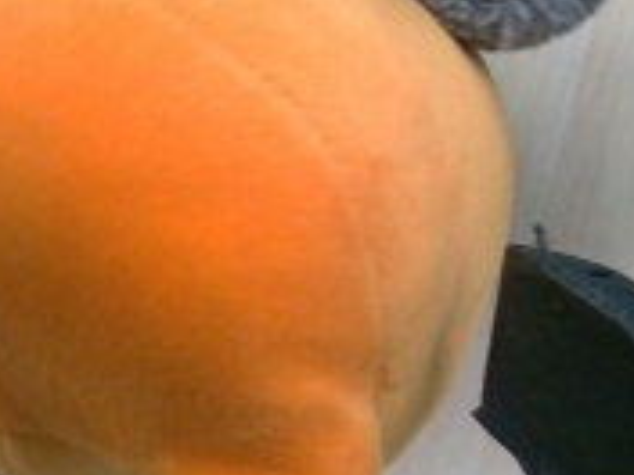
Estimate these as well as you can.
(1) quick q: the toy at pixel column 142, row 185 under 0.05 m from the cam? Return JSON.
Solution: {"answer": false}
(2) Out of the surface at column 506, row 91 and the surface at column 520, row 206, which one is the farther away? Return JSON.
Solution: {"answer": "surface at column 506, row 91"}
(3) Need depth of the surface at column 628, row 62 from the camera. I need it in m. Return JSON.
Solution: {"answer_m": 0.307}
